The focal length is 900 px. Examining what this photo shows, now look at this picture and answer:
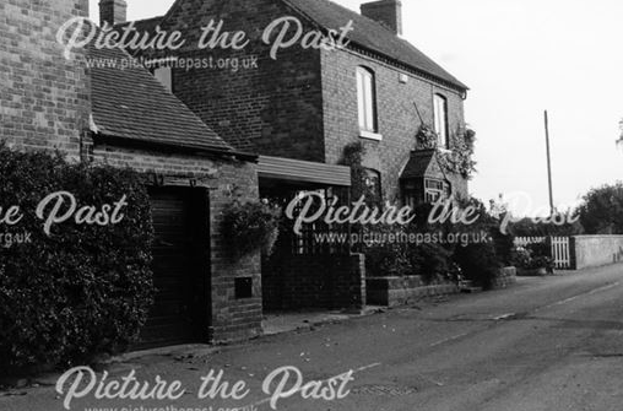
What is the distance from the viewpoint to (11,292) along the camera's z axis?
1042 cm

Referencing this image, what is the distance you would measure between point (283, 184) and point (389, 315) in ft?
12.6

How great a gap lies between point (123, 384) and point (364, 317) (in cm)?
933

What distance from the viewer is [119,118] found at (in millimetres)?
14230

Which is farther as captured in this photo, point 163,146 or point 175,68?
point 175,68

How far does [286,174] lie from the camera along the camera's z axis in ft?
62.1

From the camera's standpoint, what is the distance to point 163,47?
81.6ft

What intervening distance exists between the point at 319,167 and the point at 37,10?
9606mm

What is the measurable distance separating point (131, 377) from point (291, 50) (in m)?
12.7

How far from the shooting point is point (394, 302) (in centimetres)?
2208

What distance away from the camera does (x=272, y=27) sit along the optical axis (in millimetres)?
22765

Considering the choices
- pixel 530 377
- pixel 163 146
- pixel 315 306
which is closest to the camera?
pixel 530 377

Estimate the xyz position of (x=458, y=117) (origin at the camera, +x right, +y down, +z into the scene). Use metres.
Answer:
(5.00, -3.04, 31.87)

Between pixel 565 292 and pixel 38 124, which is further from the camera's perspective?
pixel 565 292

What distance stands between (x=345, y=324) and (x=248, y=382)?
7.20m

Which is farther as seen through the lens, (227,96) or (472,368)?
(227,96)

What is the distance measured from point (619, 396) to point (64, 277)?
21.6 feet

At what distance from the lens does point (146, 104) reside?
15.8m

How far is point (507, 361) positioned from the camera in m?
12.6

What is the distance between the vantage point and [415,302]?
75.2 ft

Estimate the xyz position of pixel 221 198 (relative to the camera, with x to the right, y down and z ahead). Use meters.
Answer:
(-1.58, -0.13, 15.68)

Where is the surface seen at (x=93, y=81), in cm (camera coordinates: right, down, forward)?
(-374, -214, 1522)

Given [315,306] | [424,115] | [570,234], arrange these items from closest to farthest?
[315,306]
[424,115]
[570,234]
